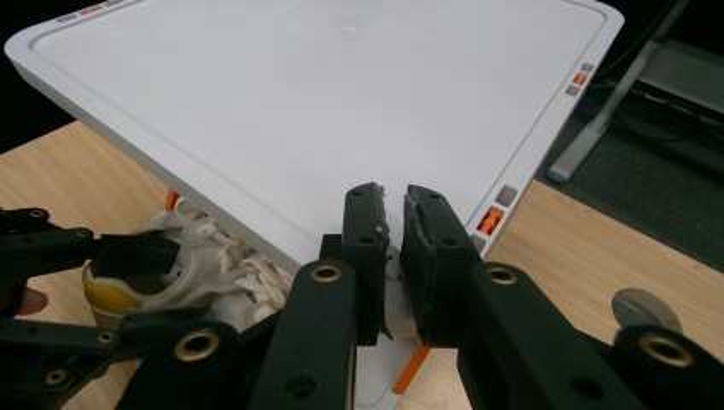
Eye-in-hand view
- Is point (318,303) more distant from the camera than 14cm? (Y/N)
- N
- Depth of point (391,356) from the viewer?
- about 24.7cm
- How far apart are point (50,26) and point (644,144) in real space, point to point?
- about 181.2cm
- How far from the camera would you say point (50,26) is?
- about 19.1cm
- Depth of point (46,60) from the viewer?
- about 17.5cm
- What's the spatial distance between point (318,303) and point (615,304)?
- about 32.2cm
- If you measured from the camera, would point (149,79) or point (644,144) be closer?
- point (149,79)
